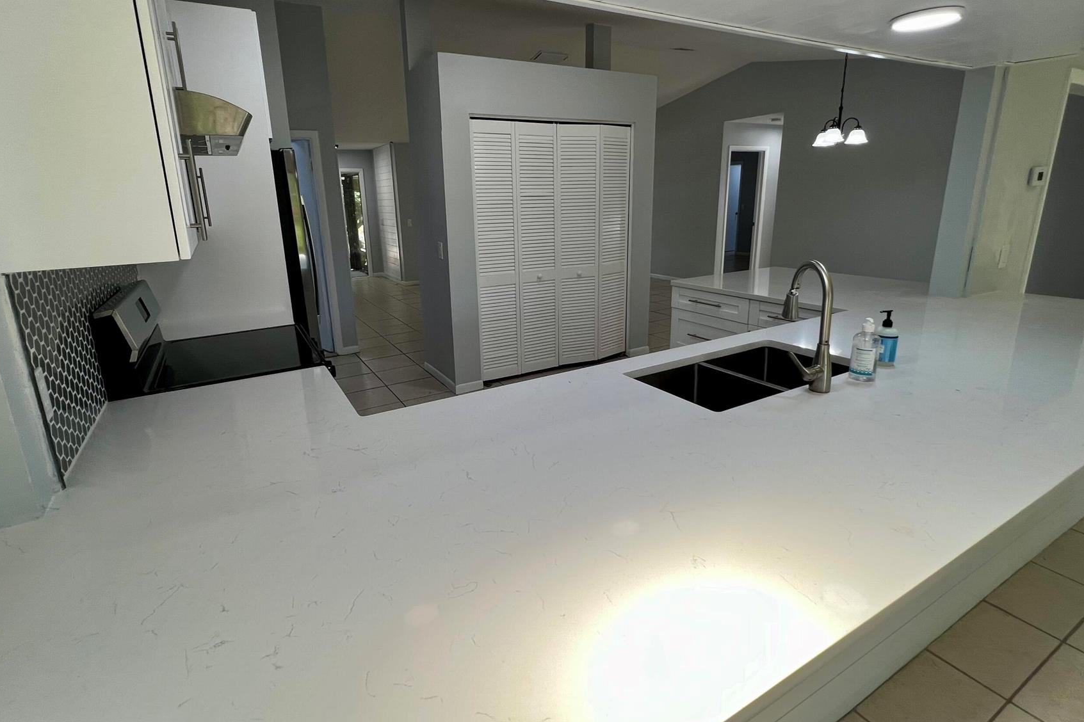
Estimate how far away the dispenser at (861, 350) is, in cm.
154.7
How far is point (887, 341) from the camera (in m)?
1.641
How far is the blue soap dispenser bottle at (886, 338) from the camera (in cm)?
167.5
